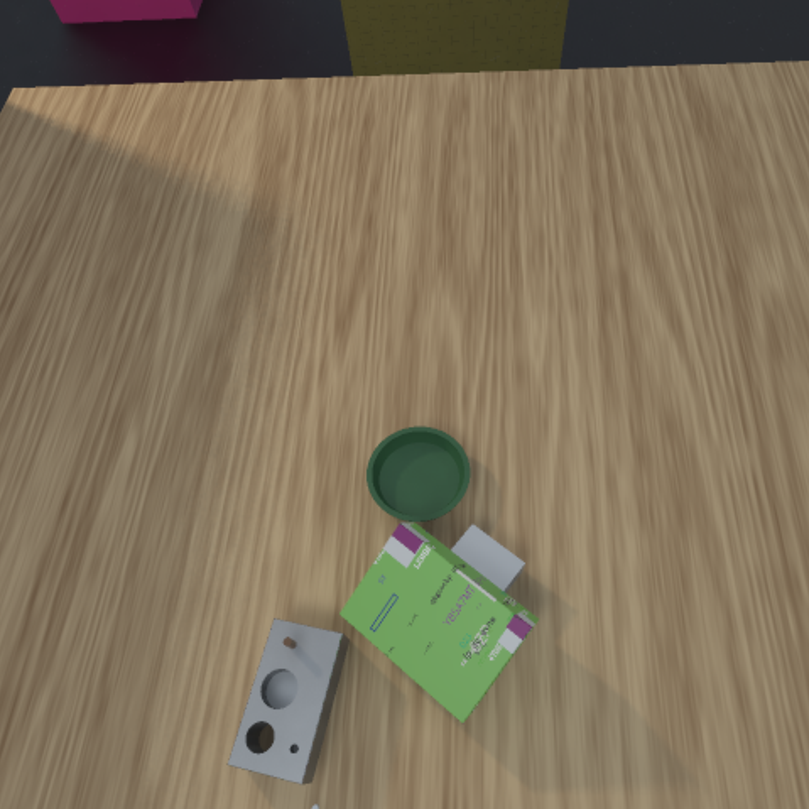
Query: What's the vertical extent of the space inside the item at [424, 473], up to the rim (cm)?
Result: 1.1
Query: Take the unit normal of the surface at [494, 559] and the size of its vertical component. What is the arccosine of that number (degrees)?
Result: 0
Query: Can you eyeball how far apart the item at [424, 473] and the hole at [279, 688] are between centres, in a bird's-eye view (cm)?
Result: 17.6
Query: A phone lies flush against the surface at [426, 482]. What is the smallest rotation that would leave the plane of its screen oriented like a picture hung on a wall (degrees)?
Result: 90
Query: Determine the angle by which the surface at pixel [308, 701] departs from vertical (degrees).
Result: 90
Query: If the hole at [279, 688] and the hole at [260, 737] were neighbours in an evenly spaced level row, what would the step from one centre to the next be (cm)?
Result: 2.9
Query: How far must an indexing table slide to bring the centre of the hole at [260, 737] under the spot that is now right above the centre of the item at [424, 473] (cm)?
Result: 20.5
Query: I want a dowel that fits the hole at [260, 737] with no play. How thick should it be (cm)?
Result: 1.8
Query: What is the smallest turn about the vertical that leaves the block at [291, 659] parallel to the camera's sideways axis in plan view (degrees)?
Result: 77
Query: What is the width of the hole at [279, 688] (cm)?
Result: 2.4
